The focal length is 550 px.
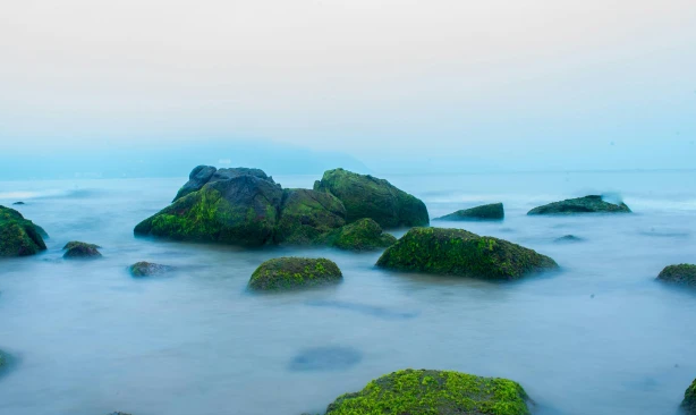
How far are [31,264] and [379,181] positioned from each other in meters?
11.9

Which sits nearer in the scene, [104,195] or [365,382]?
[365,382]

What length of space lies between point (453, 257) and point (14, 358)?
7559 mm

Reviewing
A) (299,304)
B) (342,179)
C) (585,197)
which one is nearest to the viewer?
(299,304)

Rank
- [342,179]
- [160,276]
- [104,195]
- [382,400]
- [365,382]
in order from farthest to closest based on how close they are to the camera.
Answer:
[104,195], [342,179], [160,276], [365,382], [382,400]

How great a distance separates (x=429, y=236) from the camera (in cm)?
1113

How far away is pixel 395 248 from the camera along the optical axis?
11495 millimetres

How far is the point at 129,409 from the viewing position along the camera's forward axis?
4.84m

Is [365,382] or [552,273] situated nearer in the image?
[365,382]

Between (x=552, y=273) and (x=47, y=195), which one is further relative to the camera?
(x=47, y=195)

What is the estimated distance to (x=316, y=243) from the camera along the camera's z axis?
15.3m

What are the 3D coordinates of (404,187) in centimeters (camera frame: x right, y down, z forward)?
(757, -267, 7531)

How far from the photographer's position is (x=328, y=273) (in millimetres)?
10208

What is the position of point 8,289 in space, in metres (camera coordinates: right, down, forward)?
(-6.40, 1.55, 9.81)

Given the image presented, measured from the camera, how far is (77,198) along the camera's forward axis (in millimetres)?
42487

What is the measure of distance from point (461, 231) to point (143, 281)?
21.4 ft

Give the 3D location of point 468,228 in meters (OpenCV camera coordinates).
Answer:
(4.63, 0.82, 21.46)

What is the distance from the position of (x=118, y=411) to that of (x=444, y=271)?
7.10 meters

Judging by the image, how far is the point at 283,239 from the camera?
15.6m

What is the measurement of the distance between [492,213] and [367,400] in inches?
834

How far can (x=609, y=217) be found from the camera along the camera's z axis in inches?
966

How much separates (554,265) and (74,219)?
21866 millimetres

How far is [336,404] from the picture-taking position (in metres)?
4.39
